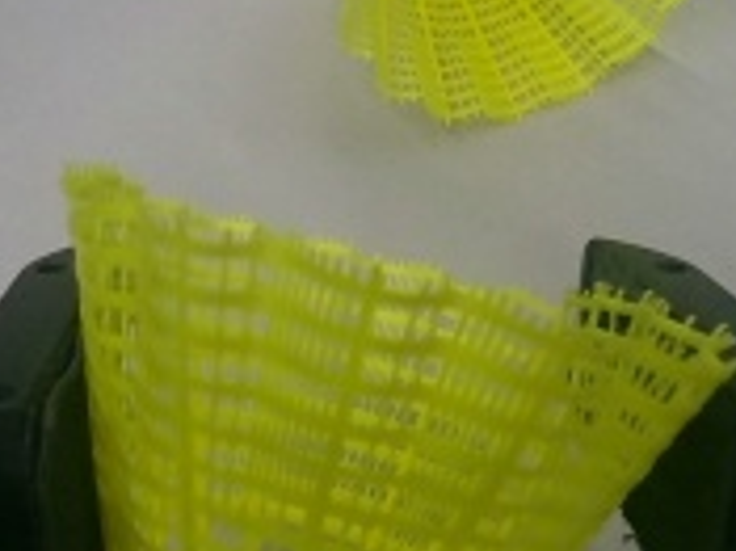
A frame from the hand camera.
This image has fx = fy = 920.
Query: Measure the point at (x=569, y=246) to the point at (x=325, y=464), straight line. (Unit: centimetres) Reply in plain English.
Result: Around 8.6cm, point to point.
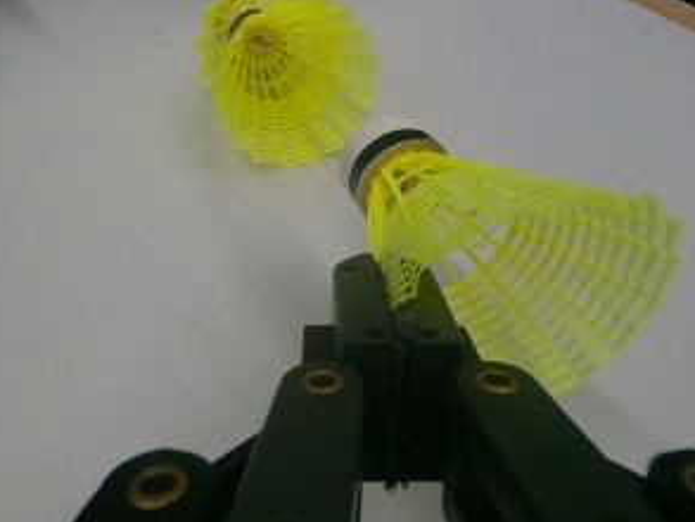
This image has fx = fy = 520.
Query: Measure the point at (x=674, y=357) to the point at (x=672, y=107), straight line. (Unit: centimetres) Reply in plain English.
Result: Around 16.3cm, point to point.
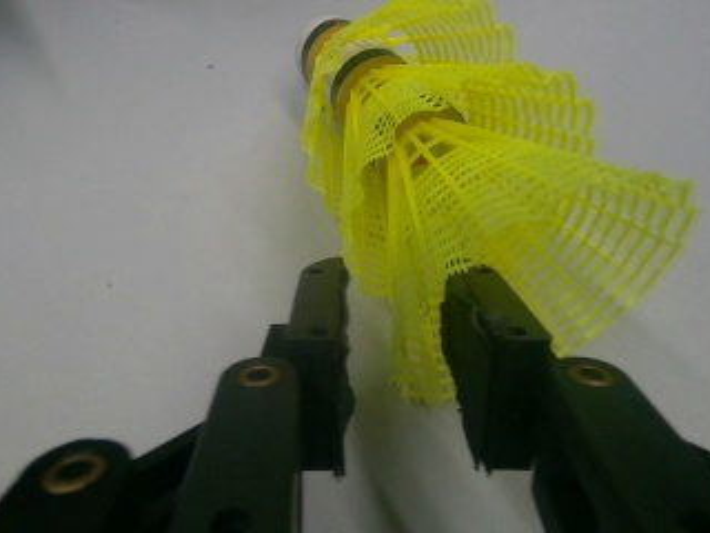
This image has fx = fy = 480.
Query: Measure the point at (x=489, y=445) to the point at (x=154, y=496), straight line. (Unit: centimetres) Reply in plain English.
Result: Around 4.8cm, point to point.
